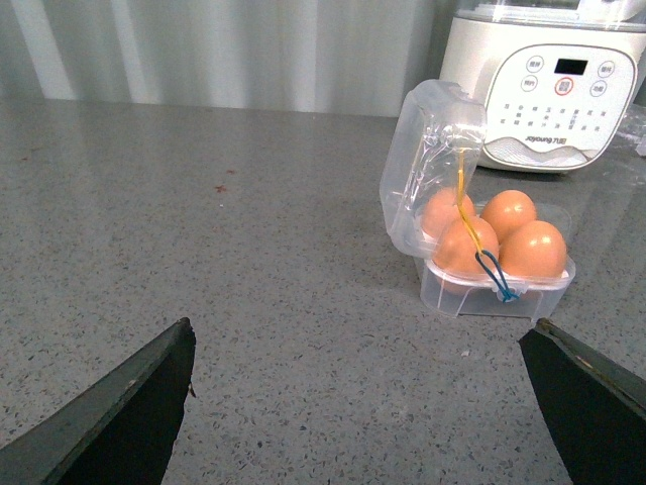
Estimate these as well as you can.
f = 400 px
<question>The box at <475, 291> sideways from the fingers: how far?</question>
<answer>right: 9.0 centimetres</answer>
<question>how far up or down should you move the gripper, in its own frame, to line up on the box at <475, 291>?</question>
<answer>down: 8.4 centimetres</answer>
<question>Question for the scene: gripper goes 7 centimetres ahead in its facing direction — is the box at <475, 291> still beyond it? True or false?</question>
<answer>true</answer>
